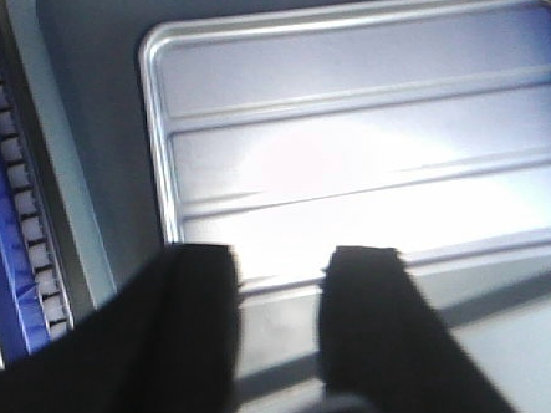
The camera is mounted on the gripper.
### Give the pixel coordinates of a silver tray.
x=376, y=122

